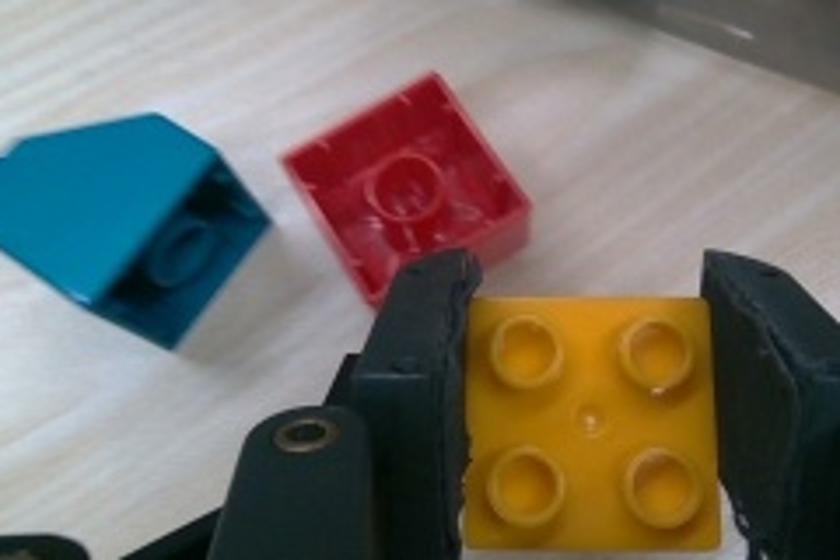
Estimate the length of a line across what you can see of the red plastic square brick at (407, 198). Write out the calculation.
Physical size ≈ 3.1 cm
Opposite edges: (334, 243), (490, 149)
Apparent size = √((490 − 334)² + (243 − 149)²) = 182 px
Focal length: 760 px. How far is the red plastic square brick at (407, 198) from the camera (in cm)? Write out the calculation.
Depth = focal length × physical size / apparent size = 760 × 3.1 / 182 = 12.9 cm
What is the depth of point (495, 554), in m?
0.133
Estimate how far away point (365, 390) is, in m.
0.073
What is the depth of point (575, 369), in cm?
8.7
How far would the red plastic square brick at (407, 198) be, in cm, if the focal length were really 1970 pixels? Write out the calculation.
Depth = focal length × physical size / apparent size = 1970 × 3.1 / 182 = 33.6 cm
